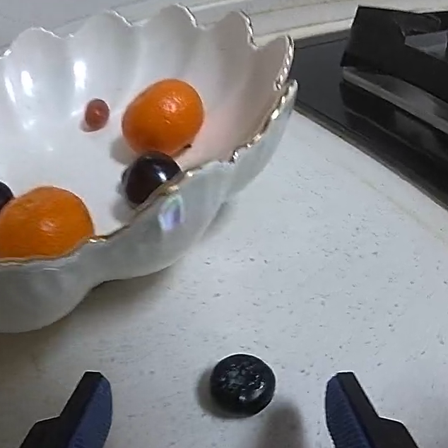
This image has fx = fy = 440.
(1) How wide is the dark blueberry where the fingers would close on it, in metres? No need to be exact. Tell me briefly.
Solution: About 0.02 metres across.
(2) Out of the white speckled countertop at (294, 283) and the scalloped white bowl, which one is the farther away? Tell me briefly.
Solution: Farther: the white speckled countertop
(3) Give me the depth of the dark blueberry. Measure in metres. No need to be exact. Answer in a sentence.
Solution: The dark blueberry sits about 0.14 metres away.
